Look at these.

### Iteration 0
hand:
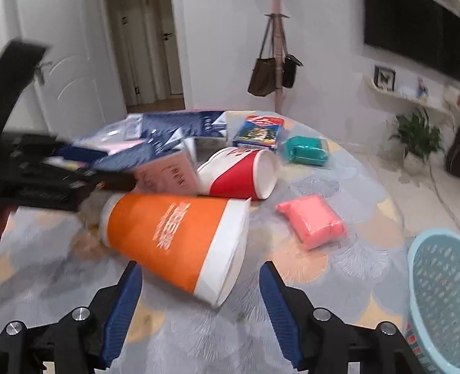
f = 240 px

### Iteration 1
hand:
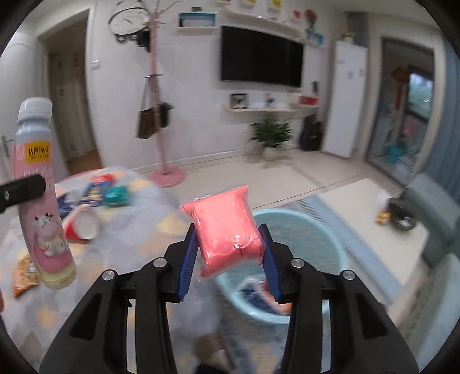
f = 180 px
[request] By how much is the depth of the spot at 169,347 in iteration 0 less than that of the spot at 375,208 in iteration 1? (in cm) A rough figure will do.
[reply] 63 cm
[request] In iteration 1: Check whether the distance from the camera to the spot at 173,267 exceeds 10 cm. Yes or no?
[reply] no
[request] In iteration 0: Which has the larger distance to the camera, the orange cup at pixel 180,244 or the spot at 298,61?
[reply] the spot at 298,61
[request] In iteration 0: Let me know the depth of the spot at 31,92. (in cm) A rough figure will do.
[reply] 103 cm
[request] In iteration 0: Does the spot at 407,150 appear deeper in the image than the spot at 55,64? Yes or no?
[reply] yes
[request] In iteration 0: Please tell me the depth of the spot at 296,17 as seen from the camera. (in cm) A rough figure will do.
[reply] 132 cm
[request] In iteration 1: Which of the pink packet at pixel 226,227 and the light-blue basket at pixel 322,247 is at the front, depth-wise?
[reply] the pink packet
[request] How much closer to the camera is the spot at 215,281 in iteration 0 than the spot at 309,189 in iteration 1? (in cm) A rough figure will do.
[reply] 146 cm
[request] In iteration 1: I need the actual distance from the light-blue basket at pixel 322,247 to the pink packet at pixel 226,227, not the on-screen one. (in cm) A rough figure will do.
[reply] 35 cm
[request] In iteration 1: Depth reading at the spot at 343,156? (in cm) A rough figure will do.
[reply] 220 cm
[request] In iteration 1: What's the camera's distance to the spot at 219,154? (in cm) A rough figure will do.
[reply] 203 cm
